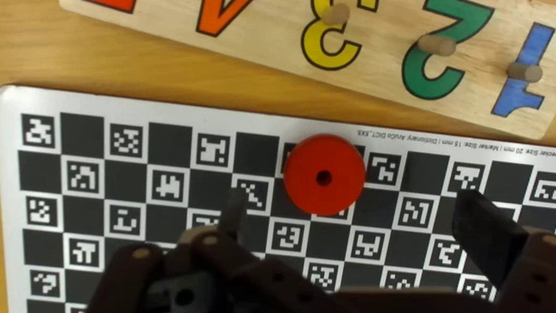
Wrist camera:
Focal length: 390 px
Camera-to-surface at (267, 121) range? (Unit: inches) Digits only.
7.0
How far apart are the surface at (251, 70) and the surface at (347, 36) in real space, point to point? (Unit: inches) Digits only.
1.7
what depth is the surface at (347, 36) at
(Unit: inches) Digits only.
6.3
